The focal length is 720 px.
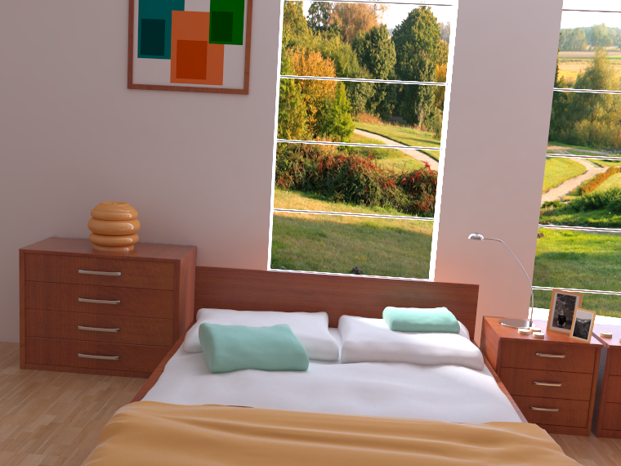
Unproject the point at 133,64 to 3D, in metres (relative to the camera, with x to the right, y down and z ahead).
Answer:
(-0.93, -0.89, 3.78)

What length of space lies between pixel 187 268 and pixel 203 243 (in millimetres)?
261

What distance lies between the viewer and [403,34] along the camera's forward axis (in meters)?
5.75

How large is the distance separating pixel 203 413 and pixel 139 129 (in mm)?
1937

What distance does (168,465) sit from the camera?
201 cm

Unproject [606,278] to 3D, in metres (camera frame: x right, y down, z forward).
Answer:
(2.28, 0.35, 5.68)

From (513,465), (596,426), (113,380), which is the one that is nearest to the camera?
(513,465)

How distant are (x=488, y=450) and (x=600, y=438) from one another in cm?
129

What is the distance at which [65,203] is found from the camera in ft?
12.8

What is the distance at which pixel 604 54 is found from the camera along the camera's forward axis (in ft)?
18.1

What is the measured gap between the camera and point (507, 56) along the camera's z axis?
3.72 meters

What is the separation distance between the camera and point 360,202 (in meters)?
5.94

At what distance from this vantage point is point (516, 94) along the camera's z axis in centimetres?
374

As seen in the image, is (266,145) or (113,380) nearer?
(113,380)

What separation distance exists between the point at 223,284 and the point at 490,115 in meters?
1.62

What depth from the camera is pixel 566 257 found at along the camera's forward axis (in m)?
5.75

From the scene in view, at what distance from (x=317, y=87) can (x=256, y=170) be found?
2.15 metres

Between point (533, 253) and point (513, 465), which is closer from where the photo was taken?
point (513, 465)

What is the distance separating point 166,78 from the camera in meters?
3.79

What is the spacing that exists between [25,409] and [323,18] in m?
3.83

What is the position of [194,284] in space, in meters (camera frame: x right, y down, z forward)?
(-0.59, 0.26, 3.68)

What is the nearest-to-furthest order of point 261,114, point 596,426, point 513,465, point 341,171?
point 513,465
point 596,426
point 261,114
point 341,171

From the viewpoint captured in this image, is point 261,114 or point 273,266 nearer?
point 261,114
